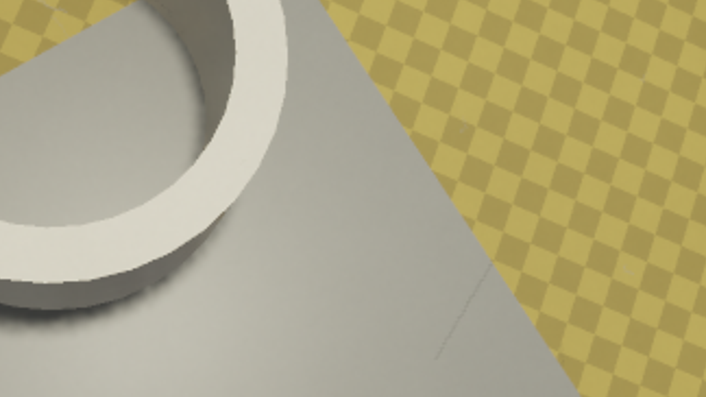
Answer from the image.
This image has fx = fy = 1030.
Looking at pixel (33, 273) and pixel (299, 332), the one further back is pixel (299, 332).
From the viewpoint of this photo, pixel (650, 195) is 28.9 centimetres away.
Seen from the camera, pixel (510, 306) lies at a depth of 27.1 centimetres.
The estimated depth of pixel (112, 79) from the camera is 25.6 centimetres.
Looking through the camera, pixel (177, 315) is about 24.7 centimetres away.
The direct distance between pixel (303, 94) and pixel (112, 79) works out to 4.9 centimetres.
In camera coordinates, pixel (303, 94) has a depth of 26.8 centimetres.
